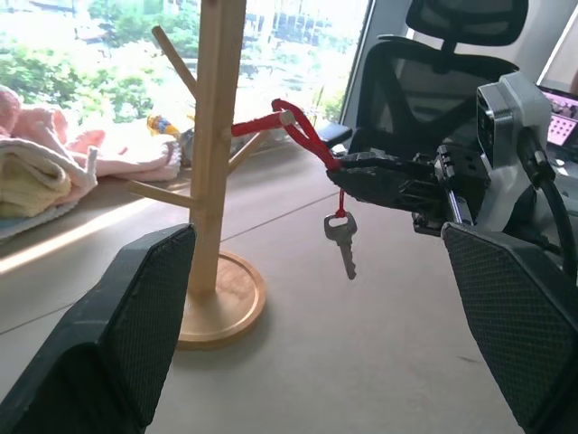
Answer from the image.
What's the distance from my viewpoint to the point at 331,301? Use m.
about 0.388 m

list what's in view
wooden peg stand, key on red strap, robot grippers, office chair, folded towels, window

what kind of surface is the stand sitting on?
a plain grey tabletop

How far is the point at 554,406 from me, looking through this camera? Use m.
about 0.062 m

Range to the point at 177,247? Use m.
about 0.086 m

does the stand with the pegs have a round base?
Yes, its base is round.

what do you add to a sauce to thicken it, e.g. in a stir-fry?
a cornstarch slurry

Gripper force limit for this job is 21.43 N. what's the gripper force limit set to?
21.43 N

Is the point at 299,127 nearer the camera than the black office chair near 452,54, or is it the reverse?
the point at 299,127

